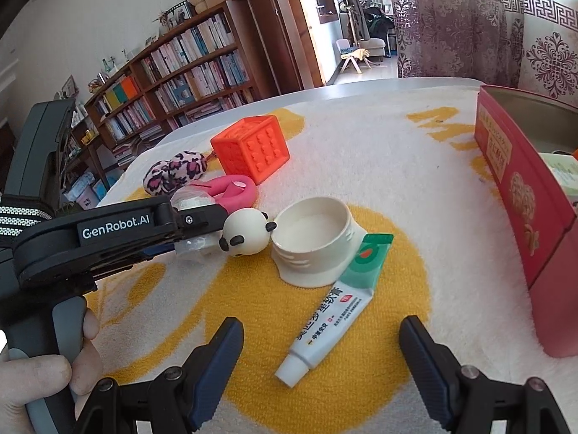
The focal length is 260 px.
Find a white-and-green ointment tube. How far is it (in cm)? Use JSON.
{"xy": [334, 307], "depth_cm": 12.9}
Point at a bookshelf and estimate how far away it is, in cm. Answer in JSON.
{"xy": [179, 76], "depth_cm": 112.0}
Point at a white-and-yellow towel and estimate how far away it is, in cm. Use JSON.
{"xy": [368, 407], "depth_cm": 9.9}
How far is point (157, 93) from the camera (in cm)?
121.4
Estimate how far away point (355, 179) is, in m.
0.208
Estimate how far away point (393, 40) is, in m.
2.958
